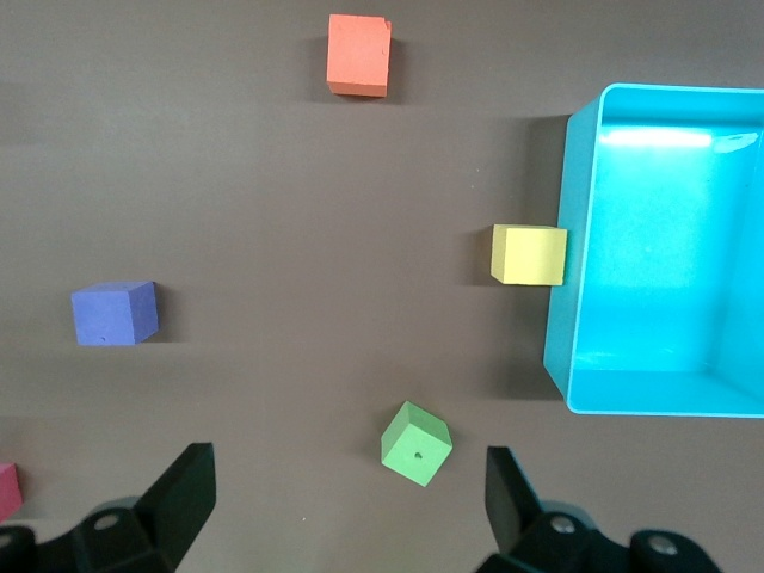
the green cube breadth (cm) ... 8.0
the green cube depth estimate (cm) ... 53.1
